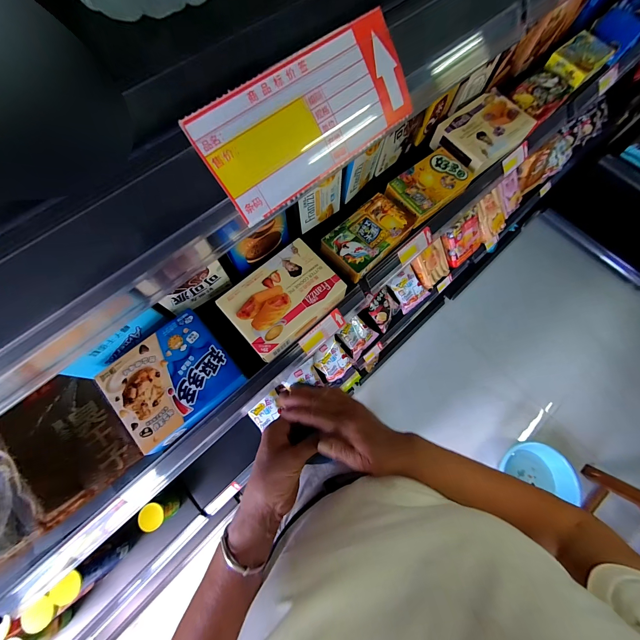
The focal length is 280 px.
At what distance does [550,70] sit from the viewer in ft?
2.131

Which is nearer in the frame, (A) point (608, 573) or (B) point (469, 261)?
(A) point (608, 573)

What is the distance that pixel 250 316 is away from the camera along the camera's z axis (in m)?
0.430

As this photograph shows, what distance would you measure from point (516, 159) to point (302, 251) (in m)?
0.549

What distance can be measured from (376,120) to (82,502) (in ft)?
1.785

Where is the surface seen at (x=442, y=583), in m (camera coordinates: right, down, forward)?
(0.087, 0.188, 0.201)

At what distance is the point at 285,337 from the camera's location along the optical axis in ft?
1.409

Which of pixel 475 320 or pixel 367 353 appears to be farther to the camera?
pixel 475 320

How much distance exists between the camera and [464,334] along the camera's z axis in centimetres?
188.7

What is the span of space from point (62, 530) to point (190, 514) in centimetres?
66.6

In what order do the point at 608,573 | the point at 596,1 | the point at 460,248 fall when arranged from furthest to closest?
the point at 460,248, the point at 596,1, the point at 608,573

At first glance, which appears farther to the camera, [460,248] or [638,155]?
[638,155]

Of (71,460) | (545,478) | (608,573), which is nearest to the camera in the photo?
(608,573)

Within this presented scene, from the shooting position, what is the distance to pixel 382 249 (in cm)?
48.8

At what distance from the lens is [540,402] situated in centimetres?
170.2

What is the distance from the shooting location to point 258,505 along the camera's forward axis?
11.74 inches

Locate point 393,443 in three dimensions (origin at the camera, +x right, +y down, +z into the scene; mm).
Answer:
(93, 156, 357)

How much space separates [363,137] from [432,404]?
79.49 inches

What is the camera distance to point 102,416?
423mm

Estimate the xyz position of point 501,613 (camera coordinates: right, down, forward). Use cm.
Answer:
(11.5, 18.6, 17.8)

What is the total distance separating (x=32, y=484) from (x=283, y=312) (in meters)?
0.399

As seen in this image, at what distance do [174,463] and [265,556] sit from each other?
8.18 inches

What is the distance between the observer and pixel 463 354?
1.860 meters
